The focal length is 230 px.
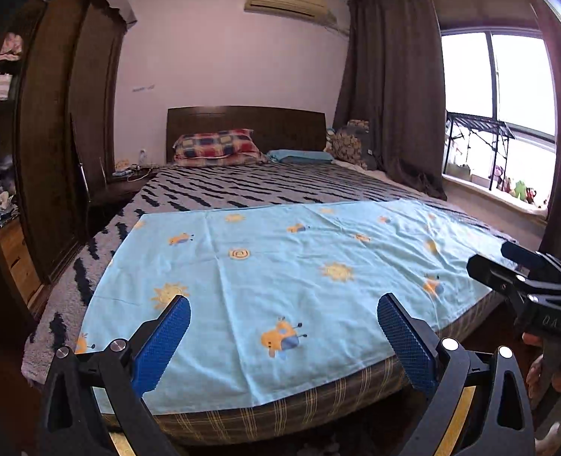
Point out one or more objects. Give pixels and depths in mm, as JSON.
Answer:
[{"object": "red-and-blue checked pillow", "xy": [216, 146], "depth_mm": 1569}, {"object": "light blue sheet", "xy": [285, 275], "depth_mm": 384}, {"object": "flat blue pillow", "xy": [300, 156], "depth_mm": 1764}, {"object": "bed", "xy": [248, 189], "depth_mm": 973}]

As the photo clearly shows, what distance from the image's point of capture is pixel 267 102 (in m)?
1.887

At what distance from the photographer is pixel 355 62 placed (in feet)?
5.856

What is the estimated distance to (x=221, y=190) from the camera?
96.6 cm

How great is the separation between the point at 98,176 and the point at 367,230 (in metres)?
1.710

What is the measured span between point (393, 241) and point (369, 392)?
355mm

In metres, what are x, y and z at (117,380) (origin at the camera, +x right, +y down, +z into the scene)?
(-0.051, 0.047, 0.046)

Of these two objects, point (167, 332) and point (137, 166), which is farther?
point (137, 166)

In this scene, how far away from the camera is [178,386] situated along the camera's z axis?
0.186 m

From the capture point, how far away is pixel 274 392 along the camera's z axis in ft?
0.682

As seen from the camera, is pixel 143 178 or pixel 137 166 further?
pixel 137 166

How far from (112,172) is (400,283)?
203.1 cm

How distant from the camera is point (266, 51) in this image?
1.691 meters

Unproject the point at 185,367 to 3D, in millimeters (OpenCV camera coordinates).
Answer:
(-106, 153, 206)

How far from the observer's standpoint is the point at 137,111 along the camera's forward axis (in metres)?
1.542

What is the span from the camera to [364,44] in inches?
60.74

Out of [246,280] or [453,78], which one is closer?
[246,280]

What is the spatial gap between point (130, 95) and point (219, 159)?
3.695 ft
